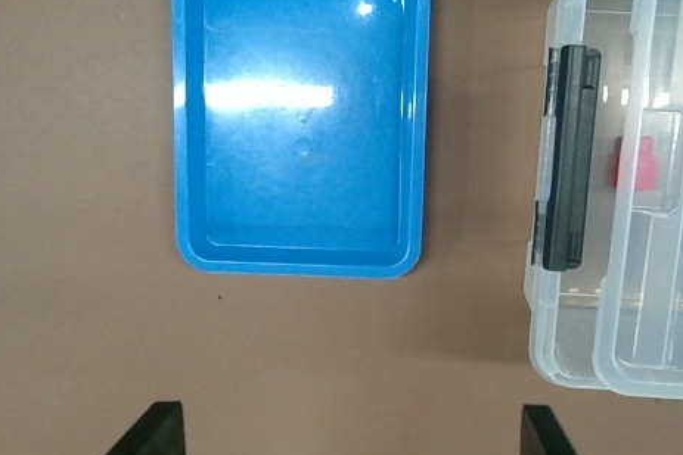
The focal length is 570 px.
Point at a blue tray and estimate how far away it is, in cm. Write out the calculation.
Pixel: (303, 47)
Edge pixels: (175, 111), (425, 117)
Size in the image = sqrt((425 - 175)**2 + (117 - 111)**2) = 250 px
Actual size ~ 26.3 cm
Depth = focal length * actual size / size in the image = 570 * 26.3 / 250 = 60.0 cm
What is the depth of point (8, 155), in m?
0.64
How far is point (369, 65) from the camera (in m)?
0.61
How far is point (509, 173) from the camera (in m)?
0.62
